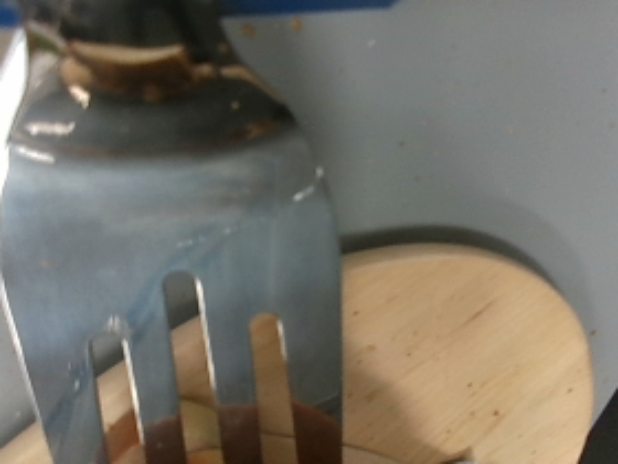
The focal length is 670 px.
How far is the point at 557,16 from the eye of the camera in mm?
155

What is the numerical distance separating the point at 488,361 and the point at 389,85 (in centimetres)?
6.9

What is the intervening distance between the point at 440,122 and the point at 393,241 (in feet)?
0.098

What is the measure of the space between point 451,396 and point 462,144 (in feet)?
0.196

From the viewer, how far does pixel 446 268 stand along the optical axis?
0.492ft

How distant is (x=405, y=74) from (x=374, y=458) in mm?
85

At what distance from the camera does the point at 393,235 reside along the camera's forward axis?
161 mm

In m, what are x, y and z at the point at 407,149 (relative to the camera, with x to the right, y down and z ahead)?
(0.023, -0.019, 0.155)

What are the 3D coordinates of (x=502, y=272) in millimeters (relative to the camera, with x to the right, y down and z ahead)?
(44, 9, 155)

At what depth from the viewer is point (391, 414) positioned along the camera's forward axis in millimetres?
157

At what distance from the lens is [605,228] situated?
7.09 inches

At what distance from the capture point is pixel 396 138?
153mm

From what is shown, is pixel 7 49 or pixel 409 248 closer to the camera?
pixel 7 49

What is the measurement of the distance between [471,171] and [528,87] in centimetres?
2.3

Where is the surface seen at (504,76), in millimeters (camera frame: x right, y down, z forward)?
(45, -36, 156)

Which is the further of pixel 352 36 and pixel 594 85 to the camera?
pixel 594 85

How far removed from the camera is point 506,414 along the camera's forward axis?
16.8 cm

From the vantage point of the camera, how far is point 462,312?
15.5 cm

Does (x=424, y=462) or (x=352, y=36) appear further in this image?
(x=424, y=462)

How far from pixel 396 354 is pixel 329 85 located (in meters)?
0.062

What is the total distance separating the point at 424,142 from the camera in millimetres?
156
